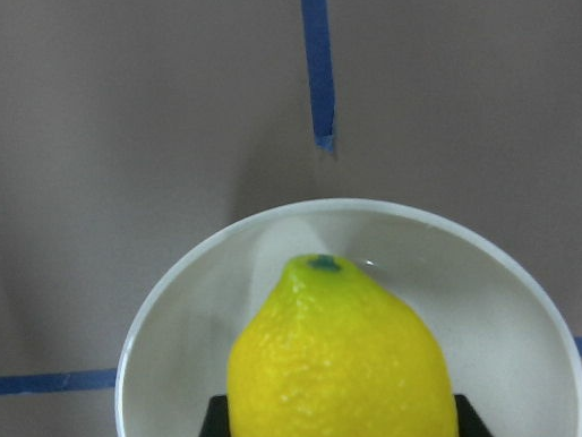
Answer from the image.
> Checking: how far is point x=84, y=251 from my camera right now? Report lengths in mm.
about 240 mm
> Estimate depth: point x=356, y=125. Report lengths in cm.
about 21.5 cm
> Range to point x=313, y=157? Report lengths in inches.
about 8.7 in
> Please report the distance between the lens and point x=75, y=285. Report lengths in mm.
about 245 mm
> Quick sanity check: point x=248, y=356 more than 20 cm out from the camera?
no
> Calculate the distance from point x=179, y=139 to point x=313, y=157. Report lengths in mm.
about 57 mm
